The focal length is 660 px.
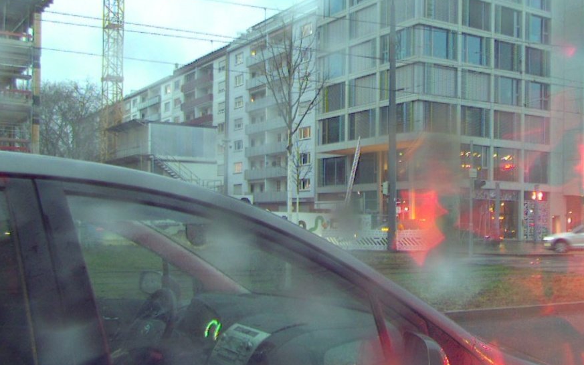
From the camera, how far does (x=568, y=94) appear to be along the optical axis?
218 feet

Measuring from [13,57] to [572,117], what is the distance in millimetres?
50992

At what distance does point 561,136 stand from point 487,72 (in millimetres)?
11585

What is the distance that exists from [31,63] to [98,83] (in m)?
22.7

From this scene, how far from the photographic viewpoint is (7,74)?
50138 mm

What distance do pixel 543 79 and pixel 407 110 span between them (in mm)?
17684

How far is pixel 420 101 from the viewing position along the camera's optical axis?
57.1 m

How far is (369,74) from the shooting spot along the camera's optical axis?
6163 cm

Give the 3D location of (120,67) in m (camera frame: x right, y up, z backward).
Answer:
(-17.36, 11.05, -65.42)

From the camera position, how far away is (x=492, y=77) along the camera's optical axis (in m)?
62.2

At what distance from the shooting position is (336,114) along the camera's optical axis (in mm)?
64767

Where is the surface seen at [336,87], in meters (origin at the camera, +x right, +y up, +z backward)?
(4.18, 8.92, -65.30)

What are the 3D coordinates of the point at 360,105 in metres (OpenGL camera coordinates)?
(6.27, 6.76, -62.20)

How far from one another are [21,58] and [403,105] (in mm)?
31067

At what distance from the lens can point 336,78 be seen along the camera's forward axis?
65549mm

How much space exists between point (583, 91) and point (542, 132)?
5.27 metres

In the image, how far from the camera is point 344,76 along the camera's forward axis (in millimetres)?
64021

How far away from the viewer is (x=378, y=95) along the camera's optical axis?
60.0m
